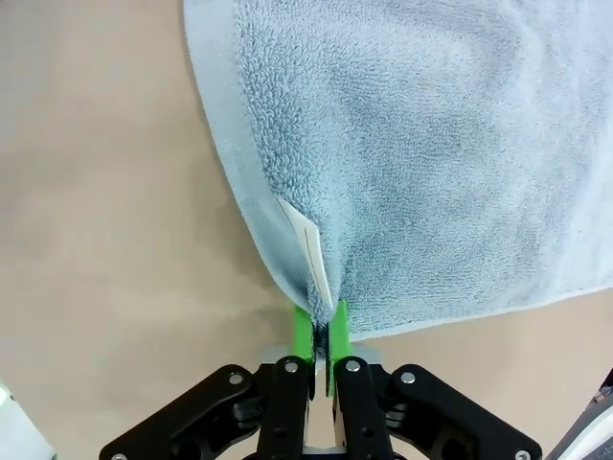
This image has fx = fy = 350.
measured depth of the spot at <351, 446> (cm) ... 7.1
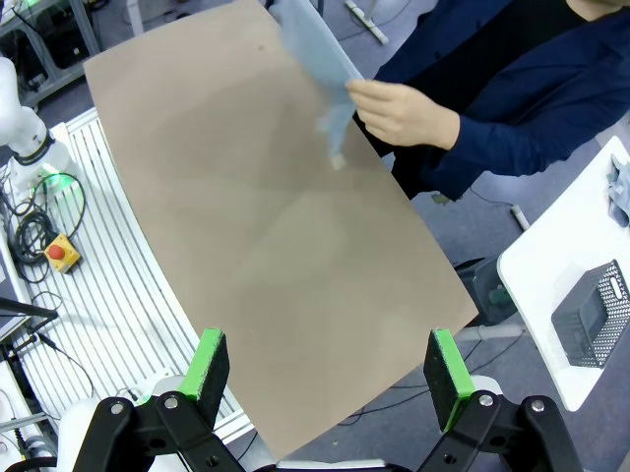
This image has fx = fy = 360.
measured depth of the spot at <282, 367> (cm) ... 72.1
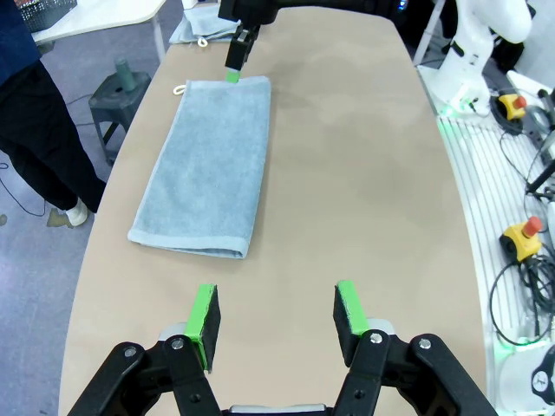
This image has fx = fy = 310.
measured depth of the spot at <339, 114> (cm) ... 56.1
